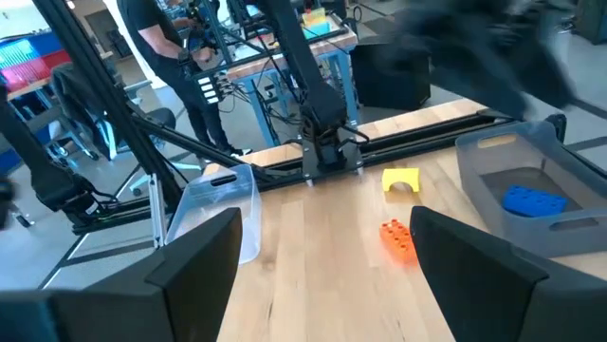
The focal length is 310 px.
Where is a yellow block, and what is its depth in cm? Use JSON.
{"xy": [395, 175], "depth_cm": 54.9}
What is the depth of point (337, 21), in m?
1.94
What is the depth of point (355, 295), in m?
0.40
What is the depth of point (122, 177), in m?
2.97
